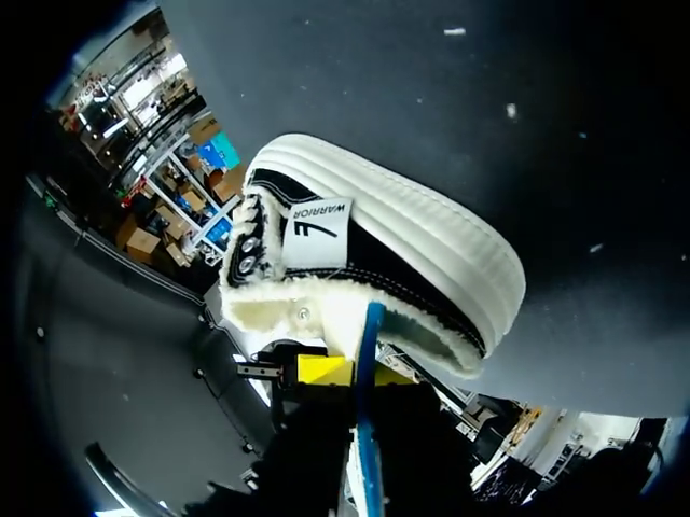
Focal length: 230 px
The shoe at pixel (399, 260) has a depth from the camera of 0.098 metres.
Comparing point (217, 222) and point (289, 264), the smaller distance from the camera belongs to point (289, 264).
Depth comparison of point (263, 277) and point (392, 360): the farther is point (392, 360).
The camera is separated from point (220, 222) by 2.631 metres.
